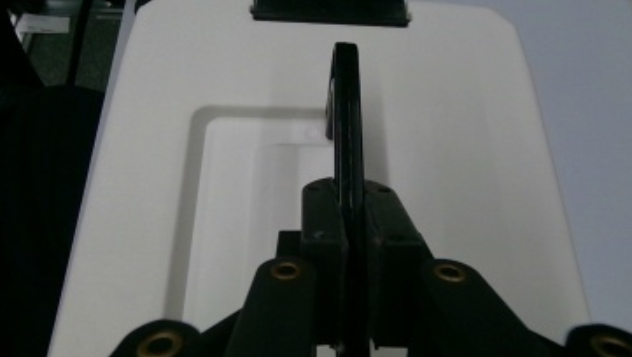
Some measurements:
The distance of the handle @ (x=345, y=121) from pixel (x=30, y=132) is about 0.391m.
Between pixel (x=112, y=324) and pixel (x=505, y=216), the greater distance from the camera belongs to pixel (x=505, y=216).
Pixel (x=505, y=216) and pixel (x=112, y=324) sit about 0.157m from each other.
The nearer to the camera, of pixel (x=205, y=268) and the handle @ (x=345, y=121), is the handle @ (x=345, y=121).
